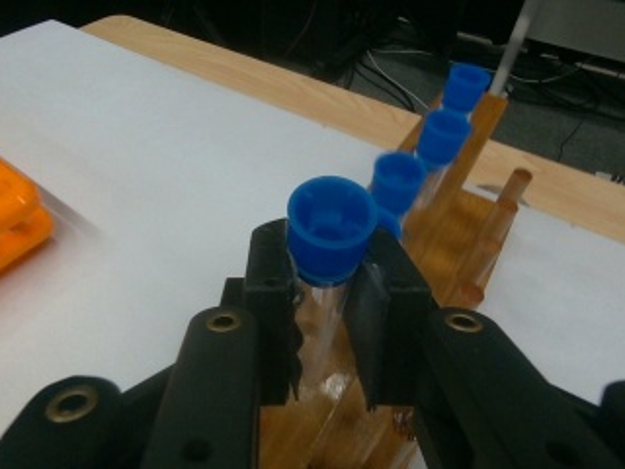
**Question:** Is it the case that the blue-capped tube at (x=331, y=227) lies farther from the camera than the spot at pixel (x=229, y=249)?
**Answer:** no

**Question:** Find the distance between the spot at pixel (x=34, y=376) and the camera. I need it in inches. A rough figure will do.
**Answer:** Around 8 inches.

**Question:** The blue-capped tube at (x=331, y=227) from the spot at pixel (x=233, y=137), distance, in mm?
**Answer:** They're about 299 millimeters apart.

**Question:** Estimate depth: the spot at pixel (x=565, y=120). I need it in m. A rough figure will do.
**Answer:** Close to 1.59 meters.

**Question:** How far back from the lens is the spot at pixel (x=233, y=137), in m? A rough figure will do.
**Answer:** The camera is 0.35 meters from the spot at pixel (x=233, y=137).

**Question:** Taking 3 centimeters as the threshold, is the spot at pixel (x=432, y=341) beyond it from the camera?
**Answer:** yes

